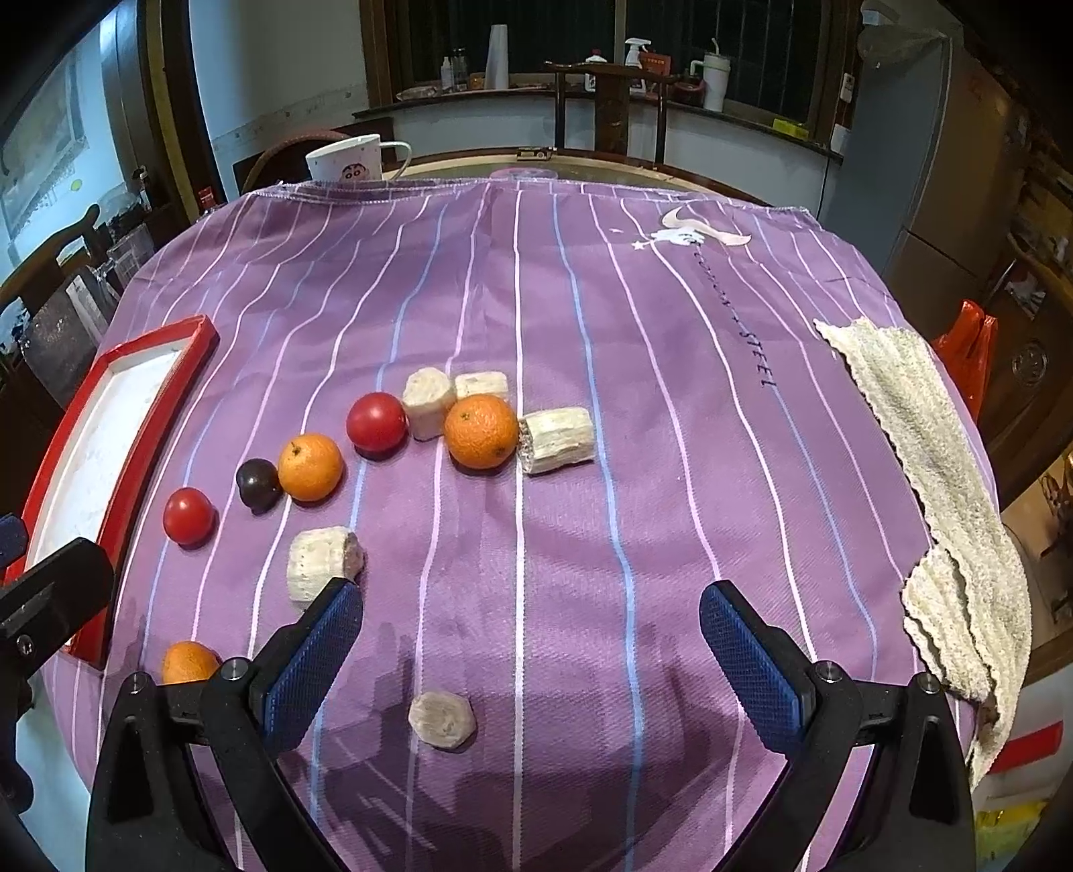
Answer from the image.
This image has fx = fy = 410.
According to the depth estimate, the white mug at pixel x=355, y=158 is 15 inches from the camera.
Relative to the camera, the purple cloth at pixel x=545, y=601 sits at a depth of 6 inches.
